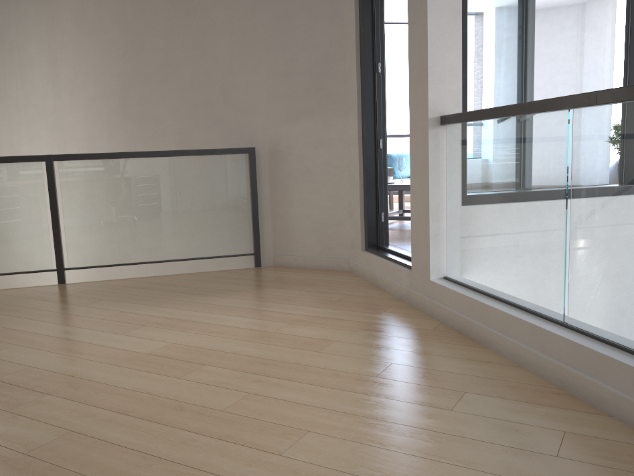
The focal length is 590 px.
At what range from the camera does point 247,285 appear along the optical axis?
14.2ft

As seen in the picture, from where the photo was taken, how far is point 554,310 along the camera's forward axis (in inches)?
96.2

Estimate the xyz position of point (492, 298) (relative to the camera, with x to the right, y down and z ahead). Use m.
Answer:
(0.85, 0.29, 2.88)

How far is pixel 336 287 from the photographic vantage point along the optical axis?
4148 millimetres

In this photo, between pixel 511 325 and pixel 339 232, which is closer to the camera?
pixel 511 325

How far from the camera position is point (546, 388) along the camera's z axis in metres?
2.28

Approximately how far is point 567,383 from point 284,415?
3.49 feet

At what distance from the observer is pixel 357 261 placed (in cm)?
455

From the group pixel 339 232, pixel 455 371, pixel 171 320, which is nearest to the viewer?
pixel 455 371

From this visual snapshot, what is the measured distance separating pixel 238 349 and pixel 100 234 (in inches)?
91.0

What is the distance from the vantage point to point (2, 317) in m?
3.65

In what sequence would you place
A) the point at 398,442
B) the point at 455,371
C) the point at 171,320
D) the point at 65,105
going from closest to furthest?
the point at 398,442, the point at 455,371, the point at 171,320, the point at 65,105

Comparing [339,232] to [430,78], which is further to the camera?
[339,232]

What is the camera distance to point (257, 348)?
2.88 metres

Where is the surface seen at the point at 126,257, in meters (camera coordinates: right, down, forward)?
(-1.53, 0.15, 4.74)

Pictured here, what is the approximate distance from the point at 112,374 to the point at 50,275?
4.52 m

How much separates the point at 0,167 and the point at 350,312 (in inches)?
115

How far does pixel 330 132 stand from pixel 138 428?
306 centimetres

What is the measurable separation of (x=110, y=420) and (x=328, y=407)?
0.79 meters

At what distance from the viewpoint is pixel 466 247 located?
311 cm

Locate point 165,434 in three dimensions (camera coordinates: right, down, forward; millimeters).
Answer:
(-513, 667, 1998)

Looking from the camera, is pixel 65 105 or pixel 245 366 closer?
pixel 245 366

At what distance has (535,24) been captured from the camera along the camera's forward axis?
351 cm
